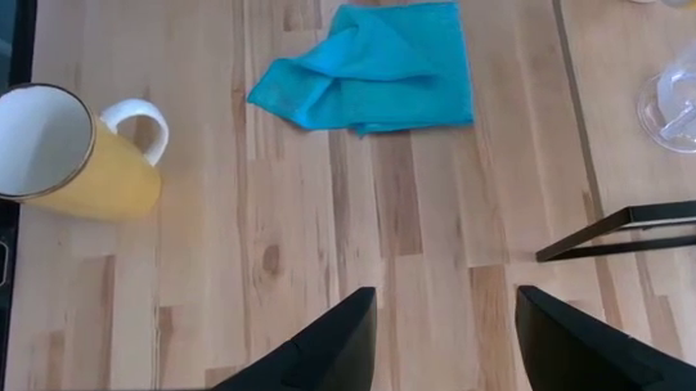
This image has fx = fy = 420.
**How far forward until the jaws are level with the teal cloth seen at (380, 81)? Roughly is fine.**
15 in

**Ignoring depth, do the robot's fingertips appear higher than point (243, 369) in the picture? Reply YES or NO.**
YES

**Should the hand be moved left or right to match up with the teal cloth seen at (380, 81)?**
left

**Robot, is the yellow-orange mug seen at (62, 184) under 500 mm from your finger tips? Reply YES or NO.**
YES

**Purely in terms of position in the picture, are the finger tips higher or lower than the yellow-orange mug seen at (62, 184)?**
lower

